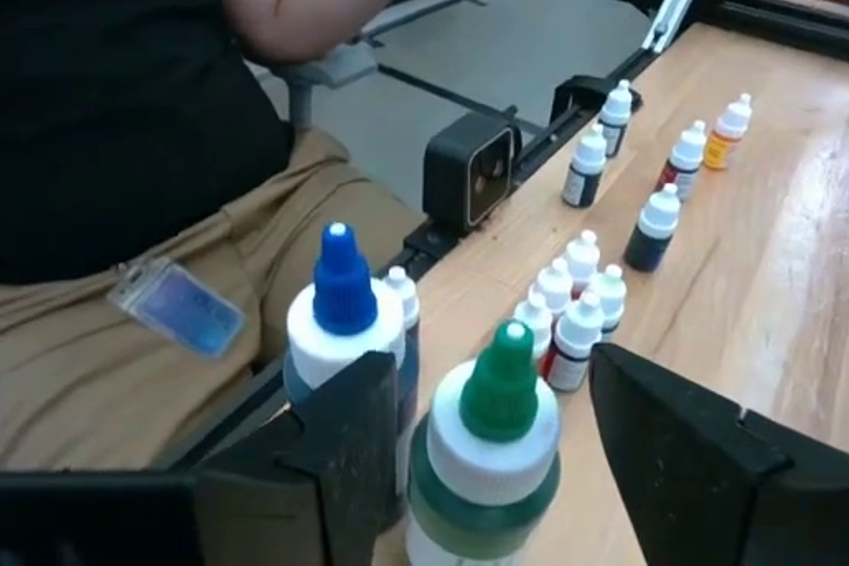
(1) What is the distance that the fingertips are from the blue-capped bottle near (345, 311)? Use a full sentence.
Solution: From the end effector fingertips to the blue-capped bottle near (345, 311) it is 3.4 centimeters.
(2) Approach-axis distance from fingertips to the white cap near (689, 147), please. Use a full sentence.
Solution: The gripper's remaining advance to be level with the white cap near (689, 147) is 21.2 centimeters.
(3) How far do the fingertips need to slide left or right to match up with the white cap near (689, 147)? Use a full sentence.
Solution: In the left-right direction, the white cap near (689, 147) is displaced from the claw by 12.8 centimeters to the right.
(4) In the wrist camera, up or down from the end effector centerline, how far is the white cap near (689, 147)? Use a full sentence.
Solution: On the wrist cam picture, the white cap near (689, 147) is away from where the fingers aim, vertically, by 1.5 centimeters up.
